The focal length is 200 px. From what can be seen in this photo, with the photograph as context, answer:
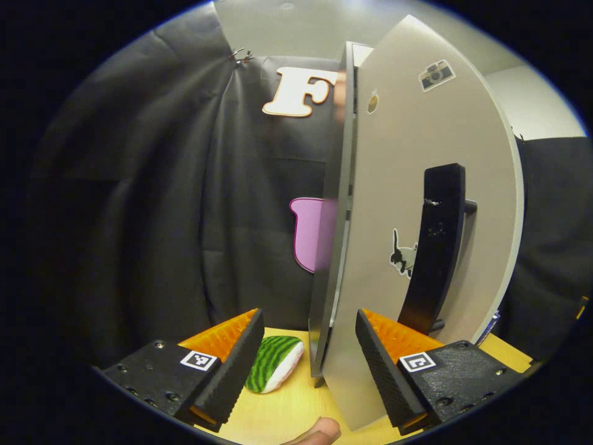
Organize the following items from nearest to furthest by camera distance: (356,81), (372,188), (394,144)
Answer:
(394,144) → (372,188) → (356,81)

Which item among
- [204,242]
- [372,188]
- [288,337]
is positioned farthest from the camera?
[204,242]

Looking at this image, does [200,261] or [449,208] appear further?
[200,261]

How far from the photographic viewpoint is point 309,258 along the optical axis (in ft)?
2.286

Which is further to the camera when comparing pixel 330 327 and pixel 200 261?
pixel 200 261

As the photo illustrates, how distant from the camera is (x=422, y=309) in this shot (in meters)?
0.089

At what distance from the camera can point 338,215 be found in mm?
299

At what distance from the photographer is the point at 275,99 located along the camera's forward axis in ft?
2.014

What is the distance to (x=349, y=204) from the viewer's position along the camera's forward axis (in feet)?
0.983

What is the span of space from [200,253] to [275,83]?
0.783 m

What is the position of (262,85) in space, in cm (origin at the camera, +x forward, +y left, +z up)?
(61.4, 15.1, 63.4)

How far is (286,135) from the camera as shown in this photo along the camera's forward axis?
0.640 metres

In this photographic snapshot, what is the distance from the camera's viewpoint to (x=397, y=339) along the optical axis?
3.21 inches

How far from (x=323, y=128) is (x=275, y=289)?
70.3 centimetres

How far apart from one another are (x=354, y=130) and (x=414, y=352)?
1.119ft

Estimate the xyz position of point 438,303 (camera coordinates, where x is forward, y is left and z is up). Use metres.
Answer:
(0.077, -0.076, -0.050)

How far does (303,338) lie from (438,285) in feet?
2.391

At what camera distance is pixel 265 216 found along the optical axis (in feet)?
2.249

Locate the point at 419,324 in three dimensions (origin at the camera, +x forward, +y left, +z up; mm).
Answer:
(87, -74, -71)

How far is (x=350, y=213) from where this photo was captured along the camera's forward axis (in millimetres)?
300

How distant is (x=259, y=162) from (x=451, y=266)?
673 millimetres

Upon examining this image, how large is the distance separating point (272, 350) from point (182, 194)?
1.829ft

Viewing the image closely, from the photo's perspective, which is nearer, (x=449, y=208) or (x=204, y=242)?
(x=449, y=208)
